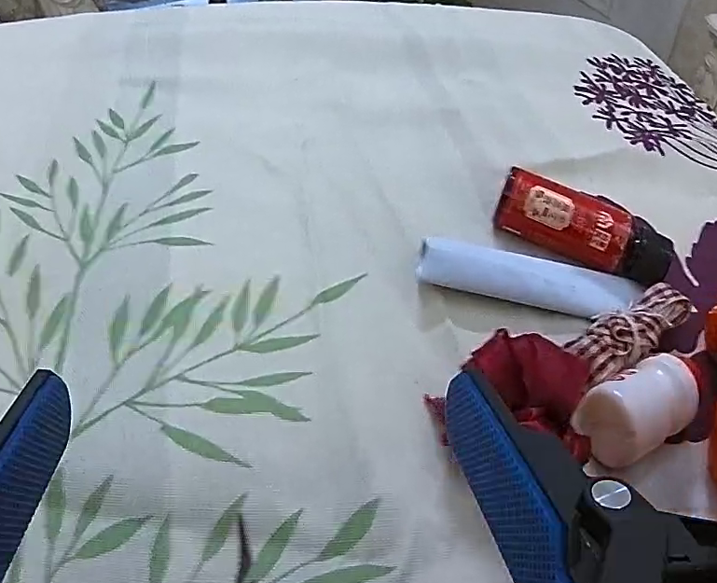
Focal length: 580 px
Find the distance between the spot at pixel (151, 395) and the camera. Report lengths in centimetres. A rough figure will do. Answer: 16 centimetres
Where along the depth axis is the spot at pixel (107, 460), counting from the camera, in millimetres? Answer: 141 millimetres
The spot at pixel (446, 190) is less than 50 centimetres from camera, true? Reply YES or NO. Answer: YES
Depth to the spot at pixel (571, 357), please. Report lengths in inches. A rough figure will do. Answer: 6 inches
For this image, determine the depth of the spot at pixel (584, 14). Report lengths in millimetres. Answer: 1615 millimetres
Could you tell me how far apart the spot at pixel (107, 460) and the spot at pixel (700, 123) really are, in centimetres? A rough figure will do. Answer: 34 centimetres
